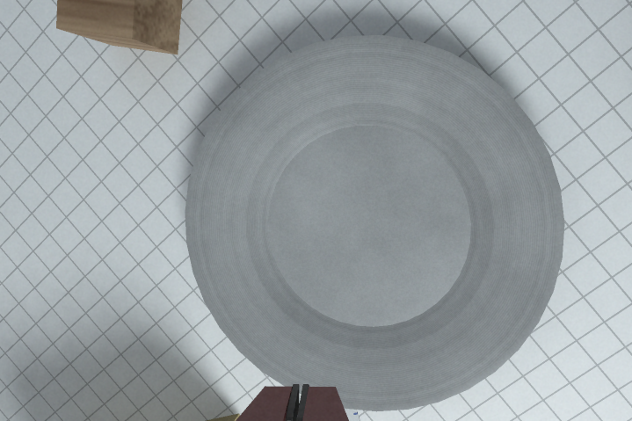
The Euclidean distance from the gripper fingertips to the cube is 181 mm.
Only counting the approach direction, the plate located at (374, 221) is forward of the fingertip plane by 125 mm.
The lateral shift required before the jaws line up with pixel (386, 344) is 31 mm right.
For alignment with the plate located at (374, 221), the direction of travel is right.
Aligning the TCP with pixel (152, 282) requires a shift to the left.
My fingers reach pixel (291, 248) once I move 18 mm left, 6 mm up and 133 mm forward.
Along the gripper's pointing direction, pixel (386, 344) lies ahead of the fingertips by 120 mm.
